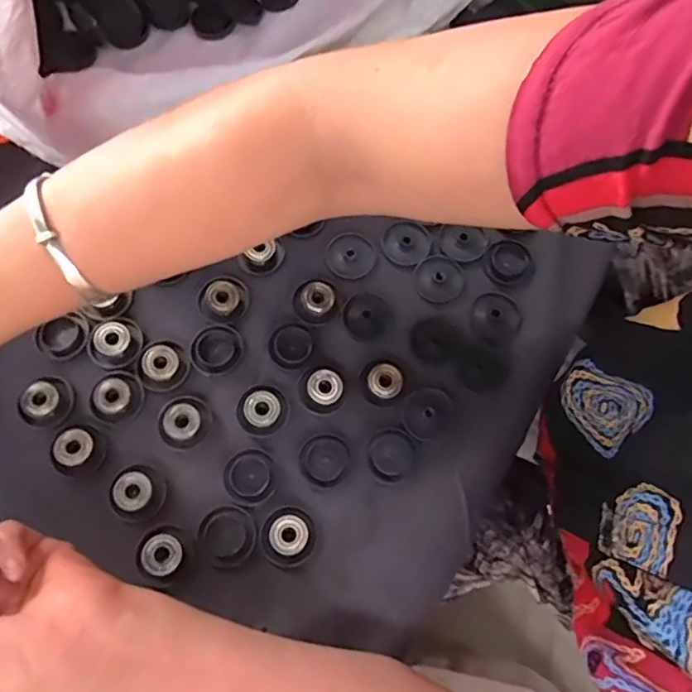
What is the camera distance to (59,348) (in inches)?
14.66

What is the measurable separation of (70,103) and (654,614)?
437mm

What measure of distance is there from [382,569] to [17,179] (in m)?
0.35

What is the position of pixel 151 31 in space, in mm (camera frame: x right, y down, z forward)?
(-152, -245, 458)

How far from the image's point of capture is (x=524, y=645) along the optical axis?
766 millimetres

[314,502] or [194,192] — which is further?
[314,502]

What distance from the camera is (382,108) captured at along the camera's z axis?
8.73 inches

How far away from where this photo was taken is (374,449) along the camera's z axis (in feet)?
1.19

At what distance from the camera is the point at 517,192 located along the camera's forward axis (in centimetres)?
20.8

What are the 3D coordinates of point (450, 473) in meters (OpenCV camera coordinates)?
(0.064, 0.078, 0.358)

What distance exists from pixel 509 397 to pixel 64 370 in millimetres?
282

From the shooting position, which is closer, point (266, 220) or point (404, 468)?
point (266, 220)

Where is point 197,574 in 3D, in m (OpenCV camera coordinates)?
(-0.084, 0.130, 0.333)

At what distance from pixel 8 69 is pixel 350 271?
8.66 inches

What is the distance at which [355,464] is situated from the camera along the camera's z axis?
0.36m

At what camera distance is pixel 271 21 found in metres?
0.46

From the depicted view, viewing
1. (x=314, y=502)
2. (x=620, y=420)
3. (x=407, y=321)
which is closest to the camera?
(x=620, y=420)

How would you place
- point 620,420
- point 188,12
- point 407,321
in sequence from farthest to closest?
point 188,12, point 407,321, point 620,420

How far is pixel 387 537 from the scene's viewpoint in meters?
0.35

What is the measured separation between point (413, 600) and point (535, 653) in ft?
1.76

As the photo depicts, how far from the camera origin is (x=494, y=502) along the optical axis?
1.370 feet

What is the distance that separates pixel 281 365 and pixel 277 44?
250 millimetres

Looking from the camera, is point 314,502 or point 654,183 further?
point 314,502
